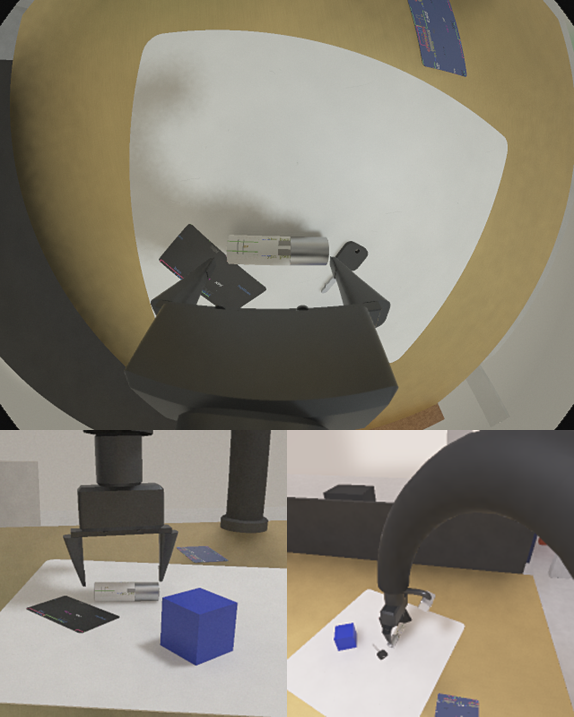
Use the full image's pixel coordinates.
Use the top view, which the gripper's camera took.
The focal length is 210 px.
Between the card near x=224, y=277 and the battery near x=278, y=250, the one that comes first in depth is the battery.
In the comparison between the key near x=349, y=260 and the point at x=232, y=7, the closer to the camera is the point at x=232, y=7.
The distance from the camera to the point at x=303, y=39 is one hundred five millimetres.
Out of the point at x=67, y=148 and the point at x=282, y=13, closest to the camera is the point at x=282, y=13.
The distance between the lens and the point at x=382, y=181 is one hundred forty-five millimetres.
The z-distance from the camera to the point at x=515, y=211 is one hundred sixty-four millimetres.
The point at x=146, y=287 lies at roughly one hundred seventy-six millimetres from the camera.
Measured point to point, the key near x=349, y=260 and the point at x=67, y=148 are two hundred seventy-nine millimetres apart.
